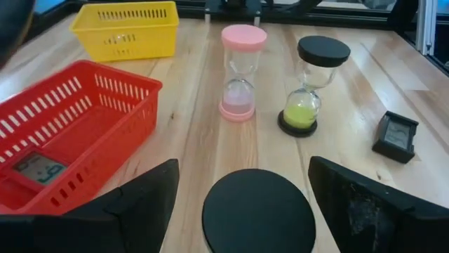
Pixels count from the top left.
Viewed from the camera, which direction does the yellow-sand timer at (323,52) move if it trades places with the pink timer at (243,37): left or right? left
Which side should I shove the yellow-sand timer at (323,52) from, right or left, so it slides out of the frame across the closer side edge? left
